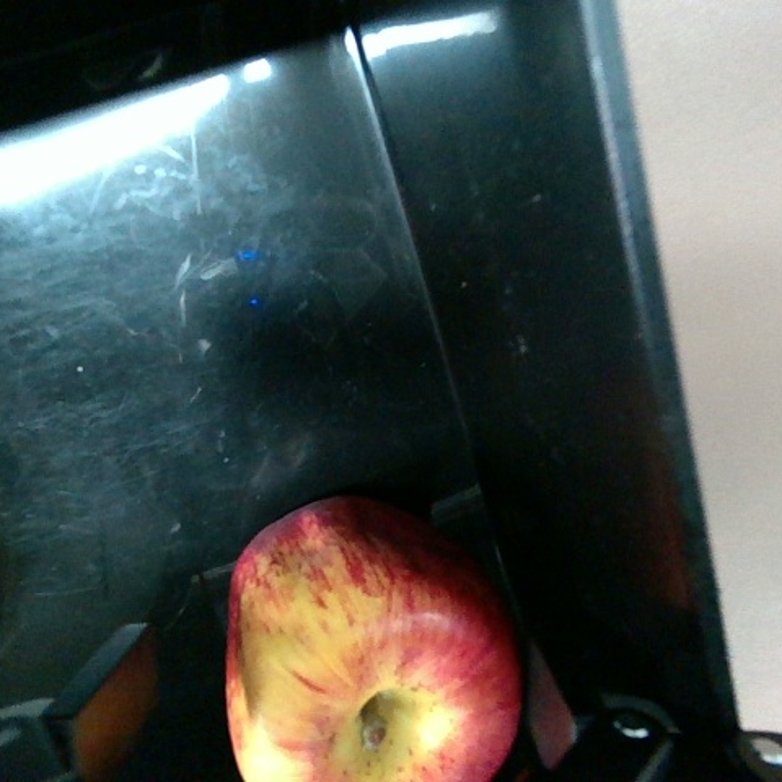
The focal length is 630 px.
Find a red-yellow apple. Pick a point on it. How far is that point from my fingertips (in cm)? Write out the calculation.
Where the fingertips would meet: at (340, 636), depth: about 16.4 cm
Red-yellow apple: at (375, 650), depth: about 12.5 cm
Ahead = object depth - fingertip depth = 12.5 - 16.4 = -3.9 cm
Right of the fingertips: about 0.9 cm
Down from the fingertips: about -1.2 cm
Straight-line distance = sqrt(ahead^2 + right^2 + down^2) = sqrt((-3.9)^2 + 0.9^2 + (-1.2)^2) = 4.2 cm
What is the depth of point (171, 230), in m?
0.159
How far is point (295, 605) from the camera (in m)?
0.131
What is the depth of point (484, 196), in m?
0.111
